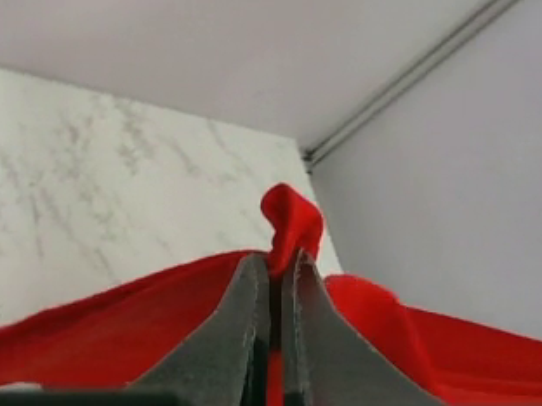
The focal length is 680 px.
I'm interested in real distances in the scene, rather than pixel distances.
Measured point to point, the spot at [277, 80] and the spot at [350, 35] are 135 millimetres apart.
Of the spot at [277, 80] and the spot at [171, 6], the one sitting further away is the spot at [277, 80].
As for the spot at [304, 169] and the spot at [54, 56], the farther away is the spot at [304, 169].
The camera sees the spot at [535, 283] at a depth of 948 millimetres.
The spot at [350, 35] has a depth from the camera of 1016 millimetres.
